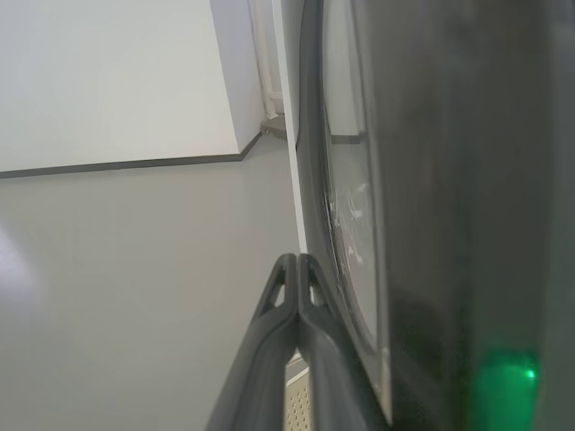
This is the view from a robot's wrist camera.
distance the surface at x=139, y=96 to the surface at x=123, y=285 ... 1.07m
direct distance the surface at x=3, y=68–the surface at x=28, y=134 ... 0.36m
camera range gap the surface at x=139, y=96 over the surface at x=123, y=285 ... 0.68m
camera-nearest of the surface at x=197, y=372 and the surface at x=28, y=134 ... the surface at x=197, y=372
